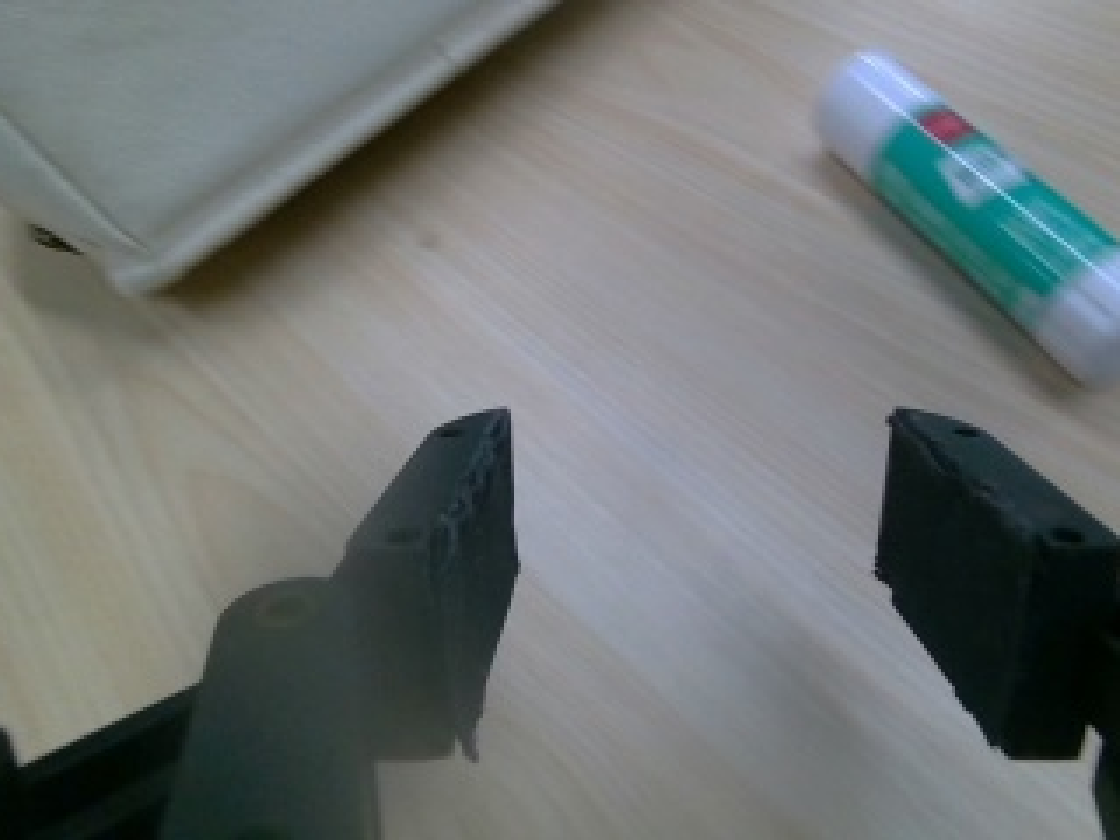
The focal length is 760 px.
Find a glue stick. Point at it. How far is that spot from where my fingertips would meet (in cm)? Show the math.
Where the fingertips would meet: pixel (696, 463), depth ≈ 11.2 cm
Glue stick: pixel (1076, 288), depth ≈ 15.3 cm
Ahead = object depth − fingertip depth = 15.3 − 11.2 = 4.1 cm
Right of the fingertips ≈ 8.0 cm
Down from the fingertips ≈ -3.3 cm
Distance = √(ahead² + right² + down²) = √(4.1² + 8.0² + (-3.3)²) = 9.6 cm
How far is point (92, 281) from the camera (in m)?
0.21
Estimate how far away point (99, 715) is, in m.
0.14
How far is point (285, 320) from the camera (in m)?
0.20
